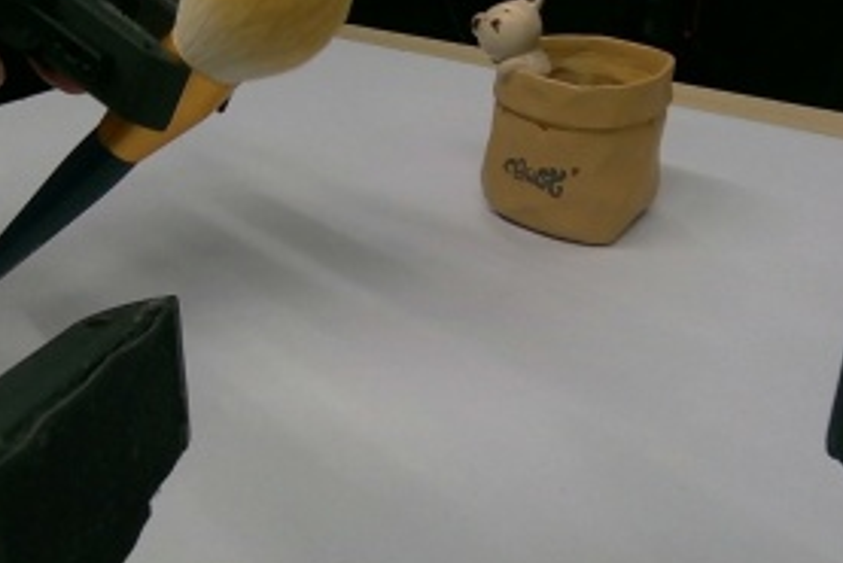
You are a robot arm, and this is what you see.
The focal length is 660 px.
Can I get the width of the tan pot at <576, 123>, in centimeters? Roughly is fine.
about 7 centimeters
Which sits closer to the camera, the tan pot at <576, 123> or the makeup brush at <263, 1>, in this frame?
the makeup brush
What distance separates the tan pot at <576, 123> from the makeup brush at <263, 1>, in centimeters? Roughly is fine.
about 15 centimeters
